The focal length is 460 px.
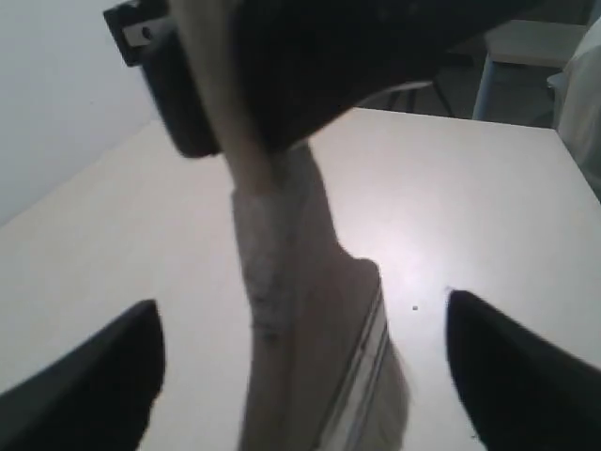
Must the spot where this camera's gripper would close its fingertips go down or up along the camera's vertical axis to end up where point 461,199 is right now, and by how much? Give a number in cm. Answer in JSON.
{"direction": "up", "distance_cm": 3.9}

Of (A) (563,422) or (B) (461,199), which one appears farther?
(B) (461,199)

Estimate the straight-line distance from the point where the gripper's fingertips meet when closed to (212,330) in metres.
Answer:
0.313

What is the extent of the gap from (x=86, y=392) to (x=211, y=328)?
1.128 feet

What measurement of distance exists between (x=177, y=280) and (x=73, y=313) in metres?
0.096

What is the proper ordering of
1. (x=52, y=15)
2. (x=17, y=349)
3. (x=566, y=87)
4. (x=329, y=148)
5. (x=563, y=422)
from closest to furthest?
(x=563, y=422) → (x=17, y=349) → (x=52, y=15) → (x=329, y=148) → (x=566, y=87)

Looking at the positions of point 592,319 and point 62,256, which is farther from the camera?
point 62,256

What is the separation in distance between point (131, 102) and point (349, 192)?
0.397 m

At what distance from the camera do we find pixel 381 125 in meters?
0.865

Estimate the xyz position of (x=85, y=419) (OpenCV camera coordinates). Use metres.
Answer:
(-0.037, 0.037, 0.081)

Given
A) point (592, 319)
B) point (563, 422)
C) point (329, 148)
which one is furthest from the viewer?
point (329, 148)

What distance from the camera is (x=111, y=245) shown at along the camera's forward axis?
1.686 feet

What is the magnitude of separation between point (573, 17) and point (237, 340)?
284.5 centimetres

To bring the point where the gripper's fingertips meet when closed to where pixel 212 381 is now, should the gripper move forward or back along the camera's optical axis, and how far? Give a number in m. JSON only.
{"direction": "forward", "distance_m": 0.246}

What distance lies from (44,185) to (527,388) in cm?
63.8

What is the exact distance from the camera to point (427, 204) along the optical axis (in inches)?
24.33

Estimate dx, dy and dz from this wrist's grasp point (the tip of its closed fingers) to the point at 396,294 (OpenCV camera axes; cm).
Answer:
(9.6, 5.8, 34.1)

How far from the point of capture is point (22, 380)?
362 millimetres

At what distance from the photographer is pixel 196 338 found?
403 mm

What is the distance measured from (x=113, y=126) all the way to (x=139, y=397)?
0.693m

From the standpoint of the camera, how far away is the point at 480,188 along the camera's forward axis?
663 mm

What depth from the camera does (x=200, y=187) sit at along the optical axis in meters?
0.636

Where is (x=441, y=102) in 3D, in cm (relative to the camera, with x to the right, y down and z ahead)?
(81.1, -57.7, 263.1)

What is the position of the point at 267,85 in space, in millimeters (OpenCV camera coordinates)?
(-6, -23, 88)

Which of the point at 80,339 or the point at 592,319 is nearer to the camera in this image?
the point at 80,339

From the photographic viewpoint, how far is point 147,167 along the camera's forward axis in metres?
0.680

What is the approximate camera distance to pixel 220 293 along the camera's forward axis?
0.453 metres
